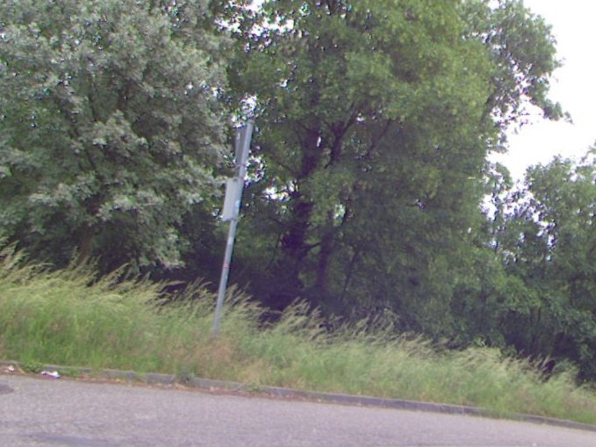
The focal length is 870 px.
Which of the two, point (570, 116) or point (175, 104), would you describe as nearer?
point (175, 104)

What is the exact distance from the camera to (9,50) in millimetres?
14670

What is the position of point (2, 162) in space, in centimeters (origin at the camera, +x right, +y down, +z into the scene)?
(-473, -93, 1481)

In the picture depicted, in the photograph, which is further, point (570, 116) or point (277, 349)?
point (570, 116)

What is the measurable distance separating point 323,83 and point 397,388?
26.9ft

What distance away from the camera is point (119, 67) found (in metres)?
14.5

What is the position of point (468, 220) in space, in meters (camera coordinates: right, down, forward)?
(4.36, -0.08, 21.76)

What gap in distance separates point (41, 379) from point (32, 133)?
669 centimetres

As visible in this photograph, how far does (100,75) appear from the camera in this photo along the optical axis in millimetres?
14603

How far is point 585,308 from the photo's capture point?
35.5m

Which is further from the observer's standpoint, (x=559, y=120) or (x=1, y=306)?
(x=559, y=120)

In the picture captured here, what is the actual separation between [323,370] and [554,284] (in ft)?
97.7

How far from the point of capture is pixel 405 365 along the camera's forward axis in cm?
1392

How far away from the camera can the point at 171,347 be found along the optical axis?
11.1m

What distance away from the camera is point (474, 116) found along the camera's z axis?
18152mm

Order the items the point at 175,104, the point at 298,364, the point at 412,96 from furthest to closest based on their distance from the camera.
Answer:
the point at 412,96, the point at 175,104, the point at 298,364

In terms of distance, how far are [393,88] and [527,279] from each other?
18.1m

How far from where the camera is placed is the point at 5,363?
9698mm

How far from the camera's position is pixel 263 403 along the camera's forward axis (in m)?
10.5

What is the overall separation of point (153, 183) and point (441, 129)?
6.85m

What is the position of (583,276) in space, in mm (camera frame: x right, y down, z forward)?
(11614, 2043, 34111)

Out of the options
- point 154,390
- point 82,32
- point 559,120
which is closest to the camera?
point 154,390

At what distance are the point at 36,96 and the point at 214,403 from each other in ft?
22.4
